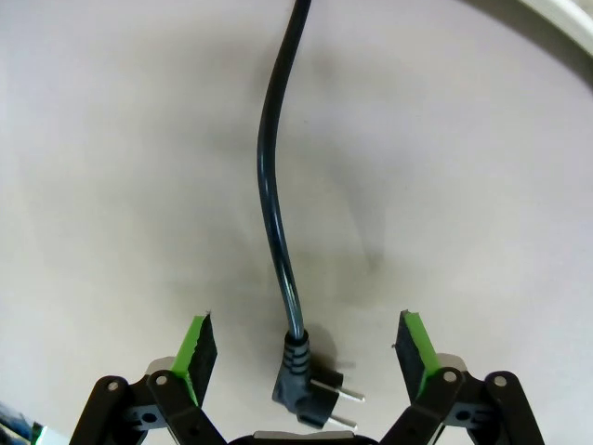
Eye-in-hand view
Input: i need the depth for the spot at (127,194)
In millimeters, please. A rough figure will do. Digits only.
Output: 152
Input: The spot at (164,172) is how far from the spot at (127,194)? In millimeters, please. A rough figure will do. Digits only.
Output: 24
Input: Find the depth of the spot at (65,78). In millimeters, please. A rough figure will do. Digits only.
Output: 132
